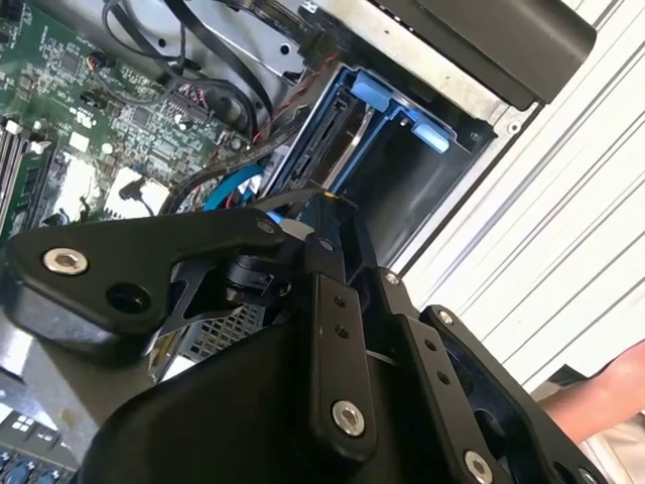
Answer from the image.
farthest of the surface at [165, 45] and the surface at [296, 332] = surface at [165, 45]
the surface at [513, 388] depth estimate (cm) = 9.7
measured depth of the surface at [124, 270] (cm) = 7.4
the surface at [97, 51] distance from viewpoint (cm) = 28.2
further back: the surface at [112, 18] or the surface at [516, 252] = surface at [516, 252]
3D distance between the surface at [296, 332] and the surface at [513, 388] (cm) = 5.5
